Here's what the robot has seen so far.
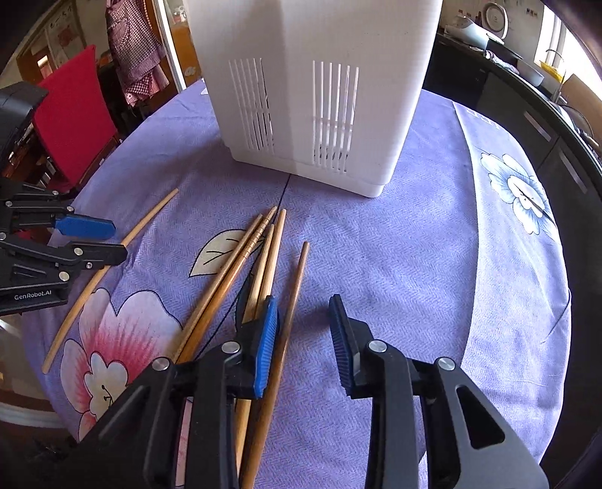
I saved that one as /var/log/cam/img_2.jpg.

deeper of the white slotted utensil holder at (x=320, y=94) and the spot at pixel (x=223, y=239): spot at pixel (x=223, y=239)
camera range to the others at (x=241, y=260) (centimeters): 13.9
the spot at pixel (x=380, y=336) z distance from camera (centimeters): 11.8
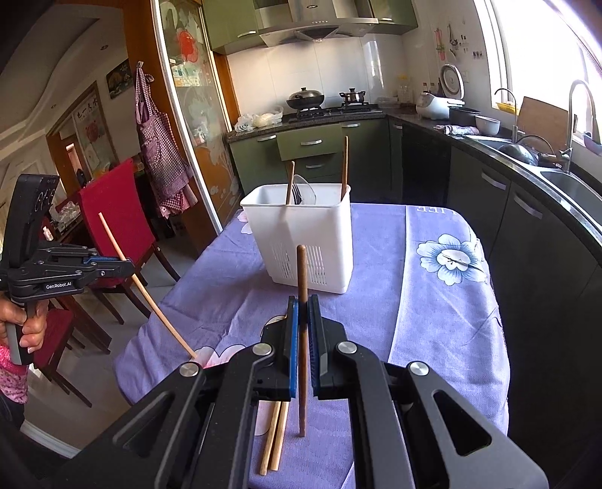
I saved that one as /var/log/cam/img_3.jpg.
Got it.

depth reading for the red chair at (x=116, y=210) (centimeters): 93.7
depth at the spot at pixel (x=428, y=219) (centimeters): 45.5
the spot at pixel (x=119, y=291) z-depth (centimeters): 103.8
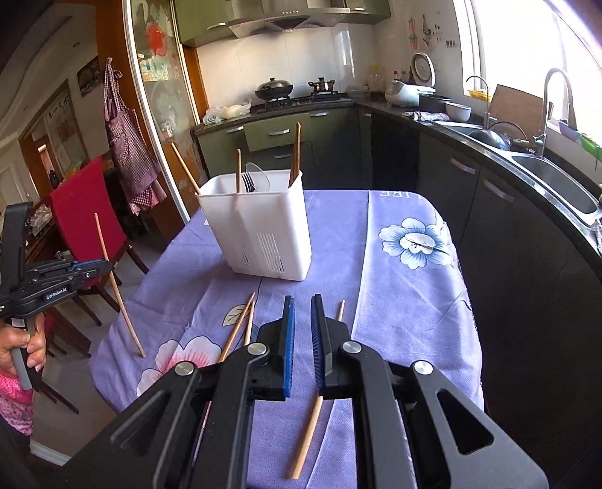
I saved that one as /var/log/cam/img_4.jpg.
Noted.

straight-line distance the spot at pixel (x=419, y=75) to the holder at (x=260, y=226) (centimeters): 166.8
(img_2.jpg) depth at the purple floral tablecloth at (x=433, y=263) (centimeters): 13.6
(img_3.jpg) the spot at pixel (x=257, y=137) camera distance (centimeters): 161.5
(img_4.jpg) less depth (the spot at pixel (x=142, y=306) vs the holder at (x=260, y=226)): holder at (x=260, y=226)
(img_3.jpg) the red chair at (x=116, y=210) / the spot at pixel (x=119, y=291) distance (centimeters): 46.6
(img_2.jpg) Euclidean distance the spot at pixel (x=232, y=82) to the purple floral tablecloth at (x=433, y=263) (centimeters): 17.5
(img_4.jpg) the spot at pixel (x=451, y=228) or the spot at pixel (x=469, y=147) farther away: spot at pixel (x=451, y=228)
